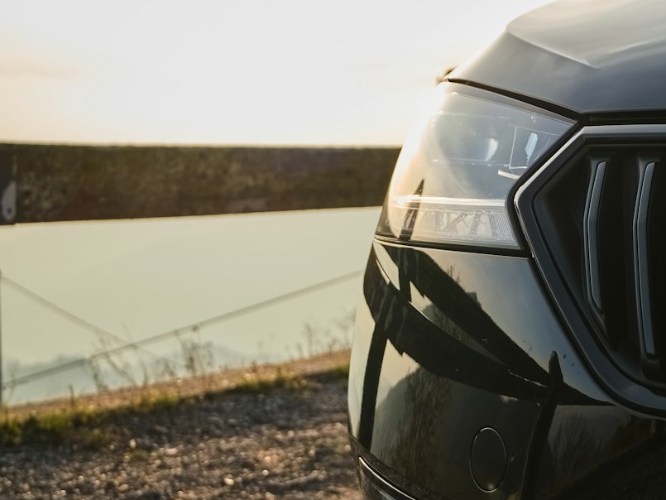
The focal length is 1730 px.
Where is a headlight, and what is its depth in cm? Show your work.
Location: (467, 170)
Edges: (402, 239), (524, 103)
Apparent span = sqrt((524 - 402)**2 + (239 - 103)**2) = 183 px
Actual span ~ 20.2 cm
Distance from the camera = focal length * actual span / apparent span = 1730 * 20.2 / 183 = 191.0 cm
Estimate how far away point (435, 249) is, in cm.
186.7
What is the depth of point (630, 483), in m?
1.655
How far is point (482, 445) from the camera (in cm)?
175.6
